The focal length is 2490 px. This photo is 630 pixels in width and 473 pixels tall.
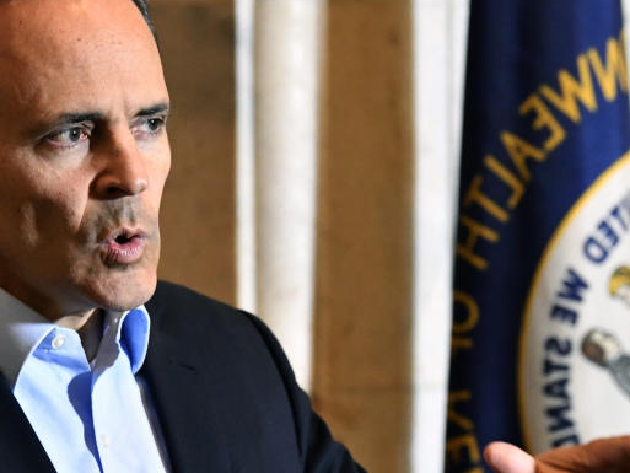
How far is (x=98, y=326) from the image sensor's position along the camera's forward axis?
3.17 meters

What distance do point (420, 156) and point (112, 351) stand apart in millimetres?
2570

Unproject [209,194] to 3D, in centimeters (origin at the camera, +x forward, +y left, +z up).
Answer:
(537, 23, 9)

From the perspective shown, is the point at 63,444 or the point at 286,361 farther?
the point at 286,361

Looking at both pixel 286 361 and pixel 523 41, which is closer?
pixel 286 361

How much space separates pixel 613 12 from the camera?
5.02 m

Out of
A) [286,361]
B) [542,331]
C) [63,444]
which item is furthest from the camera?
[542,331]

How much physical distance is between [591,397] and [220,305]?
1467 mm

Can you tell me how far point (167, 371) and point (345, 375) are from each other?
7.49ft

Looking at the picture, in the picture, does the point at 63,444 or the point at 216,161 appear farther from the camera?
the point at 216,161

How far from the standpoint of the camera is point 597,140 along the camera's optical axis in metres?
5.02

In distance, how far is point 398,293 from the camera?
18.4 ft

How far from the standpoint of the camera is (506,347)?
5035mm

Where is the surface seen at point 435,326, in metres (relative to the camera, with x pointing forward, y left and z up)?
(5.65, -0.27, -0.20)

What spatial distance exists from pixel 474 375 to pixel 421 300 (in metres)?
0.60

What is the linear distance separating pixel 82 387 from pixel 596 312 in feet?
6.86

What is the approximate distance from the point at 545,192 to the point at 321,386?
84 centimetres

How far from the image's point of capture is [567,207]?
5.01 meters

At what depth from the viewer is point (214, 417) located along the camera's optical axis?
10.8 feet

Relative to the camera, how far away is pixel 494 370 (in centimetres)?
504

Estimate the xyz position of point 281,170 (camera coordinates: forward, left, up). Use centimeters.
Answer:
(546, 7, 15)

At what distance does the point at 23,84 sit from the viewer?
116 inches

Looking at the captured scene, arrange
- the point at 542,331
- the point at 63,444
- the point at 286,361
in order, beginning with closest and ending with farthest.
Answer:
the point at 63,444 → the point at 286,361 → the point at 542,331
